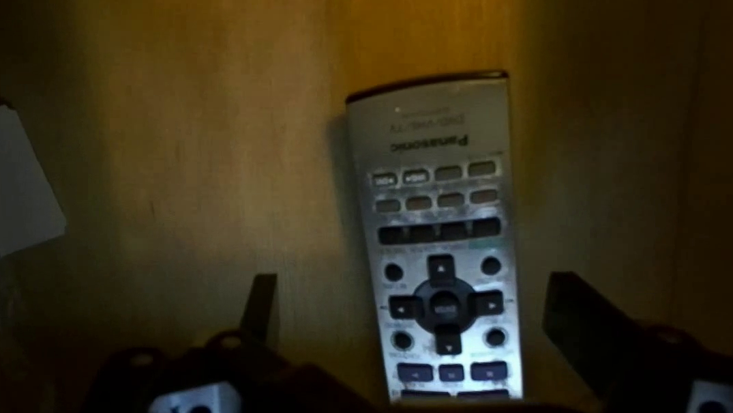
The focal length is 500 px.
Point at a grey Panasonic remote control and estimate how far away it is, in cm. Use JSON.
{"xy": [427, 125], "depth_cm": 15.9}
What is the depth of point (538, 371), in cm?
19.7
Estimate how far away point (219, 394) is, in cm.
11.1
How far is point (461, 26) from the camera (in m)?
0.17
